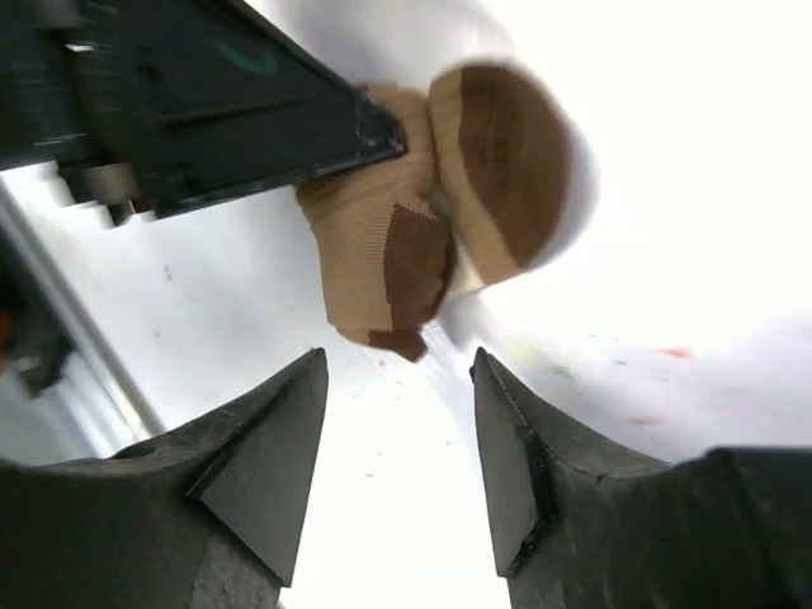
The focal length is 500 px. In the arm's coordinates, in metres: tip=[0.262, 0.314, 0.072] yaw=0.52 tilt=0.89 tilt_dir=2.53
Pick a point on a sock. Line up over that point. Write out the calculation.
Sock: at (385, 246)
Where the gripper would land: (472, 336)
Offset right in the image ~ -0.012 m
Offset up in the image ~ 0.034 m
Image right, in the arm's axes = (cos(yaw), sin(yaw)) = (cos(0.52), sin(0.52)) = (0.868, 0.497)
Image up, in the arm's axes = (-sin(yaw), cos(yaw)) = (-0.497, 0.868)
Move = offset right * image right + offset up * image up = -0.012 * (0.868, 0.497) + 0.034 * (-0.497, 0.868) = (-0.027, 0.024) m
Goal = tip + move = (0.262, 0.314) + (-0.027, 0.024) = (0.235, 0.338) m
Length of the move = sqrt((-0.027)**2 + 0.024**2) = 0.036 m
Lined up before the move (within 0.02 m)? 0.036 >= 0.02, so no
